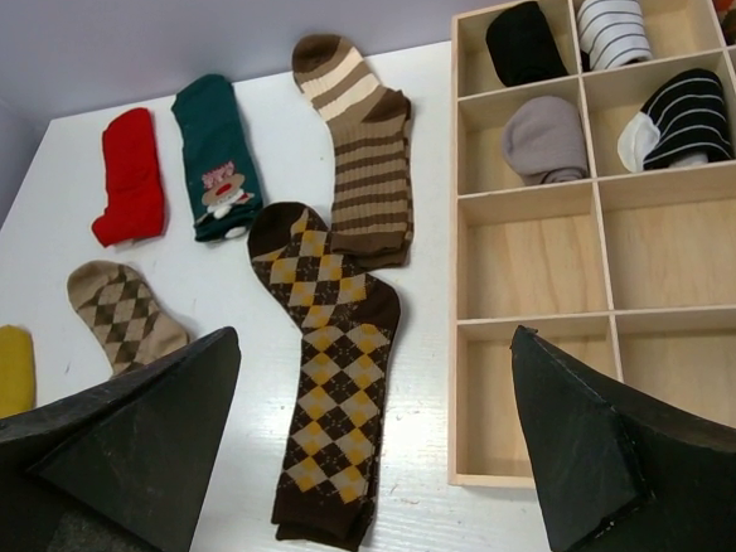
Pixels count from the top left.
I want to know how far the point at (195, 256) is from the point at (62, 105). [inches] Just the number.
16.2
Find the depth of the point at (634, 5). [inches] Just the number.
17.1
Which object has the greater depth, the point at (667, 468) or the point at (424, 264)?
point at (424, 264)
Do you think the point at (76, 287) or the point at (62, 105) is closer to the camera?
point at (76, 287)
